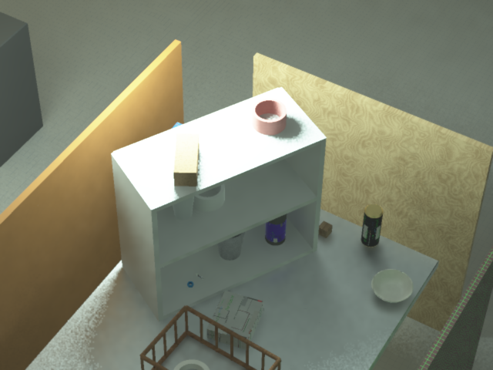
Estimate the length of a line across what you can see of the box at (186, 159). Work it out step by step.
Actual size ≈ 6.0 cm
Edges: (174, 158), (198, 160)
Apparent size = √((198 − 174)² + (160 − 158)²) = 24 px
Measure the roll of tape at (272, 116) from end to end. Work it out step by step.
Actual size ≈ 8.8 cm
Edges: (252, 116), (286, 116)
Apparent size = 286 − 252 = 34 px
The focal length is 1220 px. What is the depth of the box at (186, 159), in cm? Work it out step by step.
Depth = focal length × actual size ÷ apparent size = 1220 × 6.0 ÷ 24 = 305.0 cm
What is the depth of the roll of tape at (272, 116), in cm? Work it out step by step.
Depth = focal length × actual size ÷ apparent size = 1220 × 8.8 ÷ 34 = 315.8 cm
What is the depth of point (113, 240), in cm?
361.4
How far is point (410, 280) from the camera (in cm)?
339.7
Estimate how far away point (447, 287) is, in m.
3.991
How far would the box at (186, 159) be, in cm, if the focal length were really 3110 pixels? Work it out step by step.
Depth = focal length × actual size ÷ apparent size = 3110 × 6.0 ÷ 24 = 777.5 cm
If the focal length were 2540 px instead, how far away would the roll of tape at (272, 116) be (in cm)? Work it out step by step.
Depth = focal length × actual size ÷ apparent size = 2540 × 8.8 ÷ 34 = 657.4 cm
